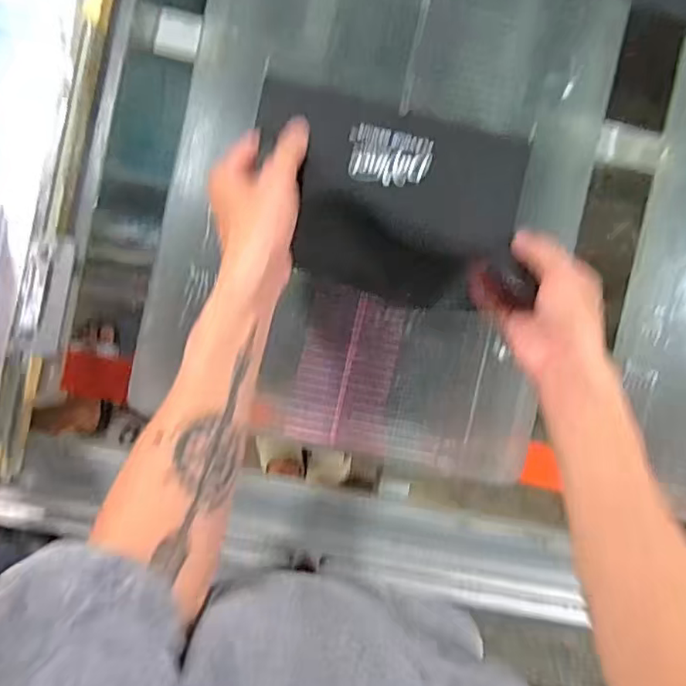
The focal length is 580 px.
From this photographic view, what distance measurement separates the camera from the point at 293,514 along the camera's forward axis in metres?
0.64

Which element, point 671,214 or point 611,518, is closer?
point 611,518

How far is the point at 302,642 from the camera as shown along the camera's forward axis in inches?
14.91

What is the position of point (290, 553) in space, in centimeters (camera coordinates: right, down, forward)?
(-5.6, 22.5, 62.5)

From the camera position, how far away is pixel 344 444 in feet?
2.12

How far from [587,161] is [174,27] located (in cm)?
49.5

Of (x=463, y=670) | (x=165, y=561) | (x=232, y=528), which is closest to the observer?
(x=165, y=561)

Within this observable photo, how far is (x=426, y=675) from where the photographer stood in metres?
0.38

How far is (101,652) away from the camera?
0.30 metres

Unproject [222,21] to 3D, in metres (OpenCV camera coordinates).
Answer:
(-0.130, -0.345, 0.626)

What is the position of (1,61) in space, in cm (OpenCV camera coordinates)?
(-35.6, -29.4, 60.8)

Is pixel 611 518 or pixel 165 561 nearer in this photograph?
pixel 165 561

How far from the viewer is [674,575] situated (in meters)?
0.39

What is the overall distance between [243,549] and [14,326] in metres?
0.33

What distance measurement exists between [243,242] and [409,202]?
0.28m

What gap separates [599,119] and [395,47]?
24.1 centimetres

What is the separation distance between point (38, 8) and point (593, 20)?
595mm

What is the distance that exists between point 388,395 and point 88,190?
0.39 m

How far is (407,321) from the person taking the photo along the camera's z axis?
0.65 meters

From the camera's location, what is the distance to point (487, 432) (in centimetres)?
66.0

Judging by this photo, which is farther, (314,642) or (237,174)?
(237,174)

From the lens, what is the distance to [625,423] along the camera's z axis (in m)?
0.42

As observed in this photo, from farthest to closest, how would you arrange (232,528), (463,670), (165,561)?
(232,528) > (463,670) > (165,561)
